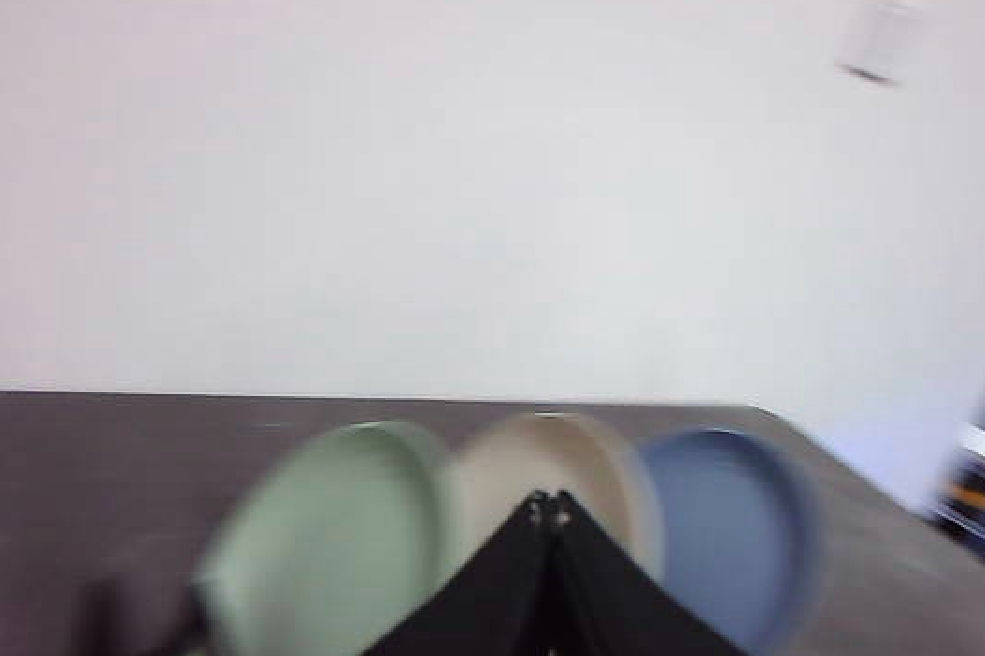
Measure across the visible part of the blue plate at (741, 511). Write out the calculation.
Actual size ≈ 11.1 cm
Edge pixels: (666, 554), (819, 528)
Size in pixels = √((819 − 666)² + (554 − 528)²) = 155 px
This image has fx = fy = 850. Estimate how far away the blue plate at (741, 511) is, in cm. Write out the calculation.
Depth = focal length × actual size / size in pixels = 850 × 11.1 / 155 = 60.9 cm
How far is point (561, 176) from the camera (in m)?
0.861
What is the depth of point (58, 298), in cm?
69.0
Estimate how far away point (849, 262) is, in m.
1.121
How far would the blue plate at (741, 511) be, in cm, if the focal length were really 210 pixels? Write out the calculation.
Depth = focal length × actual size / size in pixels = 210 × 11.1 / 155 = 15.0 cm
